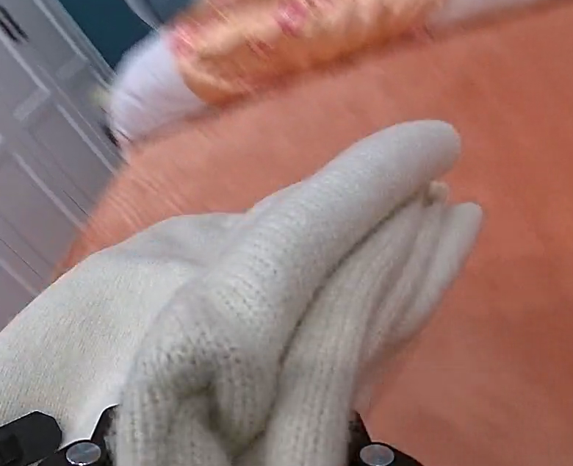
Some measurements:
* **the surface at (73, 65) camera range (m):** 1.987
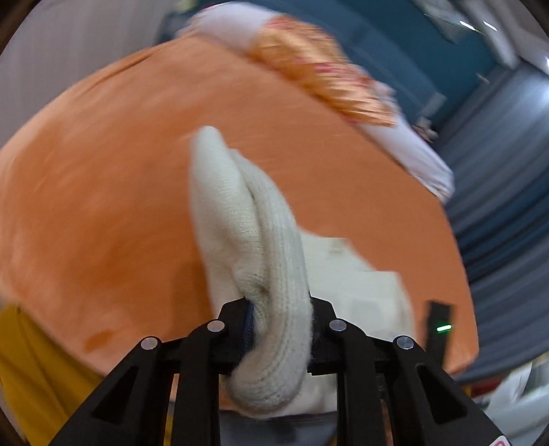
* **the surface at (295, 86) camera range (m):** 0.817
